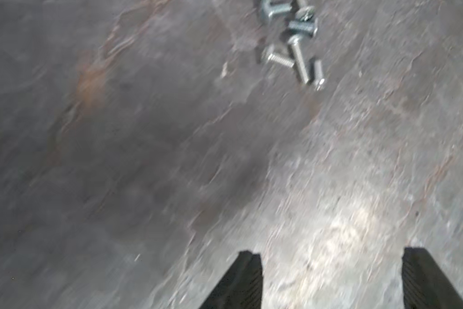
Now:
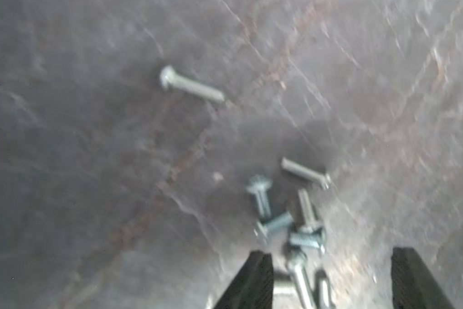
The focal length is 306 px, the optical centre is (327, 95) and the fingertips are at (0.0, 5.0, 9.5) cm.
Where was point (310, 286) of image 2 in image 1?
[306, 69]
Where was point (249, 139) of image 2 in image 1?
out of view
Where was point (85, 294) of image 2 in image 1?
[124, 43]
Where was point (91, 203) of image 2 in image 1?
out of view
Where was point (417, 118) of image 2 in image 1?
out of view
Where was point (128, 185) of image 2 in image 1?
out of view
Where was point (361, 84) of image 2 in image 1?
out of view
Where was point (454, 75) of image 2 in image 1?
out of view
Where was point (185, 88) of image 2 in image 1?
out of view
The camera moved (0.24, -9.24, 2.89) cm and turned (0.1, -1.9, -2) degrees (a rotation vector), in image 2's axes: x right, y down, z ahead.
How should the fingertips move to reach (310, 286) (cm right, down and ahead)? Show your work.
Same point in image 1: (306, 69)
Lens distortion: small
With the camera's turn undone = (306, 69) rotated by (-0.1, 1.9, 2) degrees = (317, 69)
Parallax in y = 69 − 286 = -217 px
Pixels from centre = 69 − 95 = -26 px
Depth = (focal length × move down − pixels from centre × move ahead) / parallax = (306 × (-9.24) − (-26) × 2.89) / (-217) = (-2827.44 − (-75.14)) / (-217) = -2752.3 / (-217) = 12.7 cm
Right of the camera ≈ -0.7 cm
Down from the camera ≈ 7.4 cm
From the fingertips = (right, down, depth) − fingertips = (-0.7, 7.4, 12.7) − (0.0, 5.0, 9.5) = (-0.7, 2.4, 3.2) cm
Would the fingertips close on that exact spot? no
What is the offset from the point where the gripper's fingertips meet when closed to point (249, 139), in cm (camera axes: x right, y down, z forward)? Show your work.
Same point in image 1: out of view, so can't triangulate
Depth by eye ≈ 13.2 cm
Right of the camera = (x − centre x) × depth / focal length = (249 − 327) × 13.2 / 306 = -3.4 cm
Down from the camera = (y − centre y) × depth / focal length = (139 − 95) × 13.2 / 306 = 1.9 cm
From the fingertips = (right, down, depth) − fingertips = (-3.4, 1.9, 13.2) − (0.0, 5.0, 9.5) = (-3.4, -3.1, 3.7) cm
Would the fingertips close on that exact spot? no
